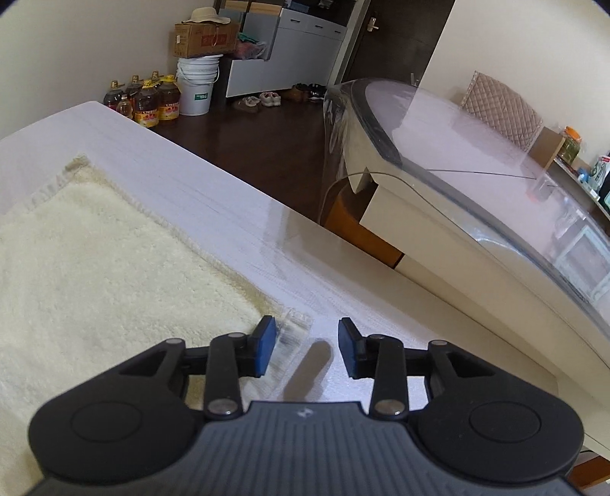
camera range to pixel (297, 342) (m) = 0.166
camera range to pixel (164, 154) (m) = 0.264
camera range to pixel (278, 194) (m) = 1.380
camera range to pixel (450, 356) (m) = 0.084
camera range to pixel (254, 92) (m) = 2.052
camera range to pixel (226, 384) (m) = 0.066
